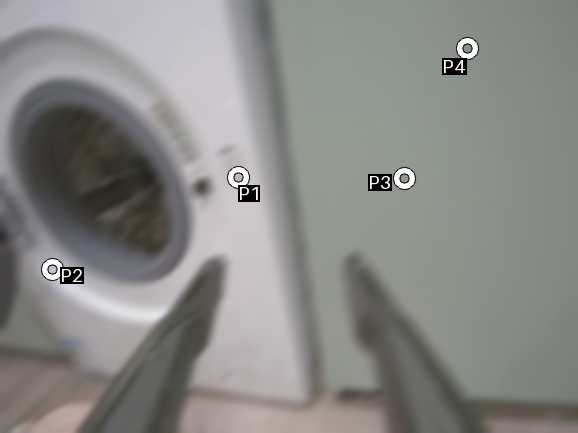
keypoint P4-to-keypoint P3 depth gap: 6.5 cm
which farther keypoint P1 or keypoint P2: Keypoint P2
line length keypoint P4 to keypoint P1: 27.5 cm
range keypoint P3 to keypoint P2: 66.8 cm
